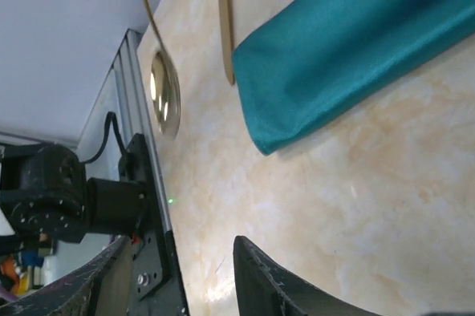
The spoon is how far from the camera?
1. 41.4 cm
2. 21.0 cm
1. 41.4 cm
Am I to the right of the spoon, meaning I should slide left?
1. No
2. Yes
2. Yes
